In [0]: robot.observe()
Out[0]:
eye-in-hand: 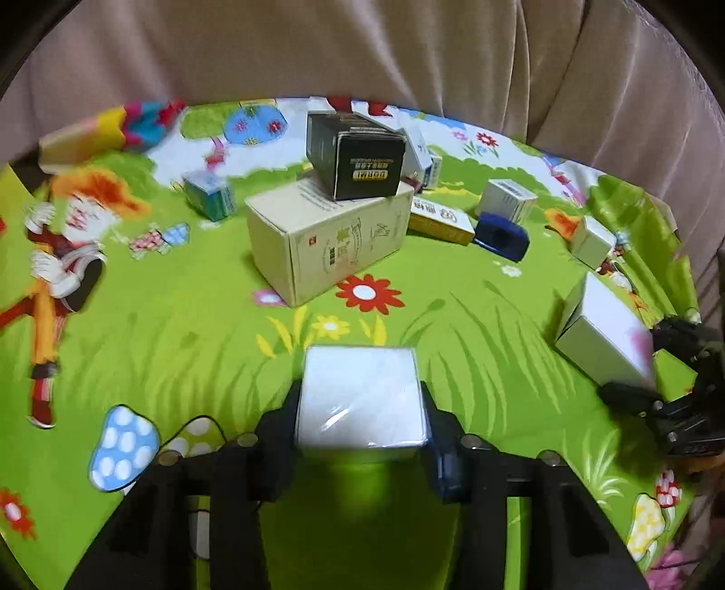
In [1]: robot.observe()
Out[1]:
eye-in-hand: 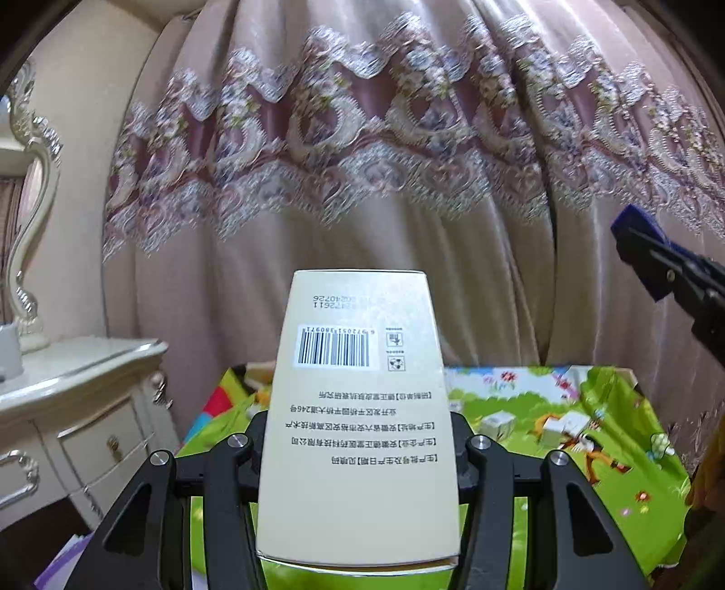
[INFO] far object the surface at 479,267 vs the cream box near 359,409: the surface at 479,267
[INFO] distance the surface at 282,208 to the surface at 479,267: 52.7 cm
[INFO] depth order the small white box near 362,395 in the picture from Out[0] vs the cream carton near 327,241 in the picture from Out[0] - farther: the cream carton
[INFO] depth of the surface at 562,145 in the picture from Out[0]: 37.6 cm
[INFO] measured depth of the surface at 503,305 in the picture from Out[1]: 63.2 cm
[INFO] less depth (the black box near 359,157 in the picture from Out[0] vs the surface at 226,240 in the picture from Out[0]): the black box near 359,157 in the picture from Out[0]
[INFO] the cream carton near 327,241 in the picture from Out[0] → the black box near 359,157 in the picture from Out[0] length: 4.7 cm
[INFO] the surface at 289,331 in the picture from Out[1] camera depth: 8.7 cm
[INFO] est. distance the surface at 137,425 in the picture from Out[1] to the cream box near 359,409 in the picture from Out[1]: 60.1 cm
